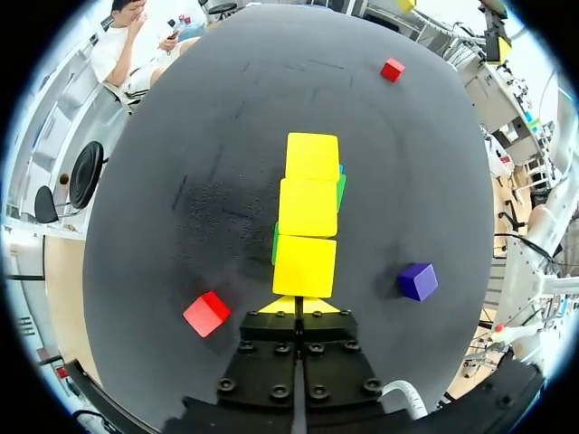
If a robot wrongly reported which side of the yellow cube at pixel (306,259) the red cube at pixel (208,312) is on, what did it report, right or left? Format: JSON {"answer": "right"}
Suppose the purple cube at pixel (419,282) is moved to where the yellow cube at pixel (306,259) now sits. Which way does it go in the image, left or right? Format: JSON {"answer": "left"}
Does the yellow cube at pixel (306,259) fall short of being as close to the camera as the red cube at pixel (208,312)? Format: JSON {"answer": "no"}
In the picture, if the red cube at pixel (208,312) slid a little to the left, would the sideways gap between the red cube at pixel (208,312) and the purple cube at pixel (419,282) widen? Format: JSON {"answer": "yes"}
In 'the purple cube at pixel (419,282) is ___ the camera than the yellow cube at pixel (306,259)', which phrase, farther from or closer to, would make the sentence wrong? Format: JSON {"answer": "closer to"}
